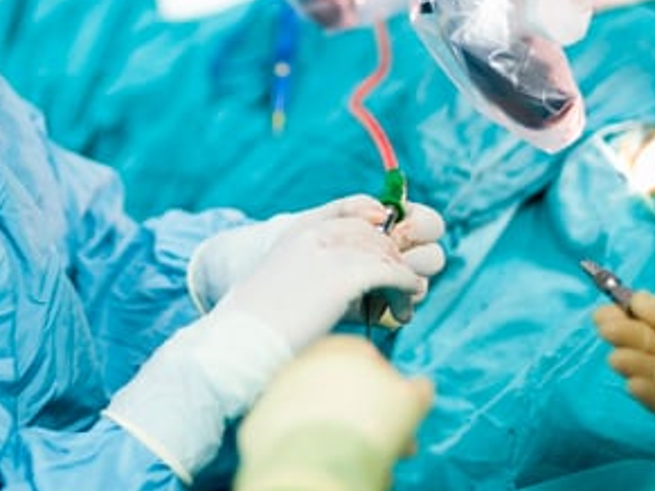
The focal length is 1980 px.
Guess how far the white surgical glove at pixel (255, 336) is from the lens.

104.0 cm

